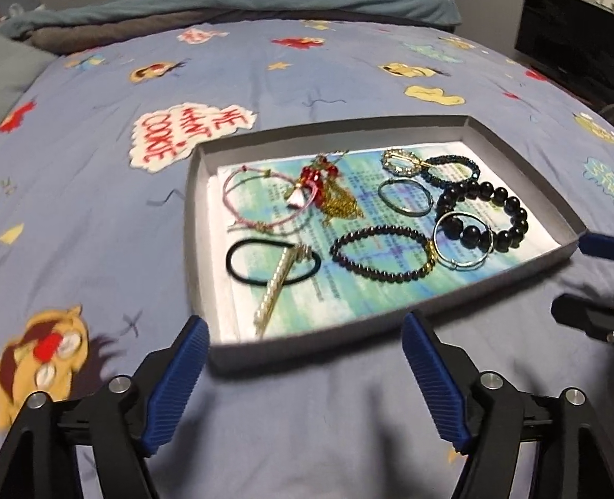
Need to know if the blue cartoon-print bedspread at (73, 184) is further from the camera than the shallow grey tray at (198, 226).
yes

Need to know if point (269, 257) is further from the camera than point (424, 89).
no

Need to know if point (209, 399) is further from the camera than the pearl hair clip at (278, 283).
no

